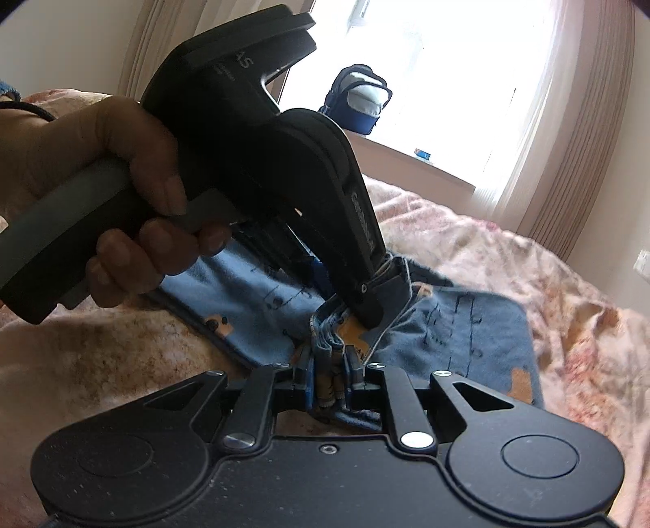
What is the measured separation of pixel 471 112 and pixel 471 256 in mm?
2083

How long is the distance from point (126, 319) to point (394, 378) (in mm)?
132

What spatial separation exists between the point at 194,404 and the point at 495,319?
22.1 cm

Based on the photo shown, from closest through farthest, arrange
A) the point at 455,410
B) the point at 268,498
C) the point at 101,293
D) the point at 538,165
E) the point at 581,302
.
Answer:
the point at 268,498
the point at 455,410
the point at 101,293
the point at 581,302
the point at 538,165

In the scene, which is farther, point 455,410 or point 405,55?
point 405,55

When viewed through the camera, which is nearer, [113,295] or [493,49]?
[113,295]

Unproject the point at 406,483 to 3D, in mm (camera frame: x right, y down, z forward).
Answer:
(14, 37, 45)

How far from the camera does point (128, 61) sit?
155.5 cm

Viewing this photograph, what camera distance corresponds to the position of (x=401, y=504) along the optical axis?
0.133 ft

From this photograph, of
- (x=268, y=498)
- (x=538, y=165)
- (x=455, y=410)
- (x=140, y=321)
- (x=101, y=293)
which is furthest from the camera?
(x=538, y=165)

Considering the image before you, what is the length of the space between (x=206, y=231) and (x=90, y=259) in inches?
1.94

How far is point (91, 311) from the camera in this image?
12.2 cm

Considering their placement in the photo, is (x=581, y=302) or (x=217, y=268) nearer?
(x=217, y=268)

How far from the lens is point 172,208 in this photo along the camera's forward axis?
96 millimetres

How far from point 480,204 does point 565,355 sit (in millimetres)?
1360

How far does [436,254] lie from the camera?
32.8cm

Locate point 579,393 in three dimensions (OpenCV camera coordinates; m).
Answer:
(0.242, 0.111, 0.207)

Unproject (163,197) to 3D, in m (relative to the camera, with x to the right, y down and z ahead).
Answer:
(-0.059, -0.029, 0.092)

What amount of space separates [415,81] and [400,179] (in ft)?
3.501

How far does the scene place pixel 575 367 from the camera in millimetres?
242

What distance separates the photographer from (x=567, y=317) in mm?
319

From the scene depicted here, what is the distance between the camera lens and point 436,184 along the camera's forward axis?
151.1cm

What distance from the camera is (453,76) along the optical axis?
5.830ft
